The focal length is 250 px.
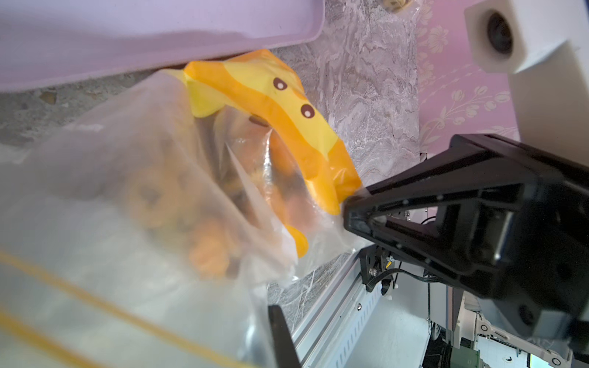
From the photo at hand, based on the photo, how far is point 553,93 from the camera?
125 mm

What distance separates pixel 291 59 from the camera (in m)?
0.23

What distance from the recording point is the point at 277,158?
12.7cm

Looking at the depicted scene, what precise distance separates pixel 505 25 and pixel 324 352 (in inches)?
12.99

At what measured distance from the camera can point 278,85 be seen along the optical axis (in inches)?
4.87

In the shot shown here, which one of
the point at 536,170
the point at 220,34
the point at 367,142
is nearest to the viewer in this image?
the point at 536,170

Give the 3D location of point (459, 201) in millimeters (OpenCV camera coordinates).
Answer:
(80, 8, 132)

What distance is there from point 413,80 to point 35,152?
0.60 metres

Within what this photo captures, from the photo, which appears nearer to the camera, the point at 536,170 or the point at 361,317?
the point at 536,170

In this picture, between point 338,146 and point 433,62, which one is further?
point 433,62

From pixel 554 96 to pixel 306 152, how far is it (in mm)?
114

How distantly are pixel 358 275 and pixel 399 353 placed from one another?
0.36 meters

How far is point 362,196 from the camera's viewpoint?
5.97 inches

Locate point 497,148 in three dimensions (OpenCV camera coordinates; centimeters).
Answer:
(11.0, -1.9, 14.8)

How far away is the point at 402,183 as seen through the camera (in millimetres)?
149

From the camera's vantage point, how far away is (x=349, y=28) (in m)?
0.31

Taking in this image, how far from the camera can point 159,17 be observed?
0.13m

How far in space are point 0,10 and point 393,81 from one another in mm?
473

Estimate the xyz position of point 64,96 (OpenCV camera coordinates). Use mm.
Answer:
(-104, -37, 100)

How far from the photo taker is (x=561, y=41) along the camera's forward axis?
107 millimetres

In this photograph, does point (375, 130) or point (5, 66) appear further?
point (375, 130)

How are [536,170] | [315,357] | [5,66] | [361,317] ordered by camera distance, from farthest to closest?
1. [361,317]
2. [315,357]
3. [536,170]
4. [5,66]

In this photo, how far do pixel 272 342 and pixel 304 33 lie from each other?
234 millimetres
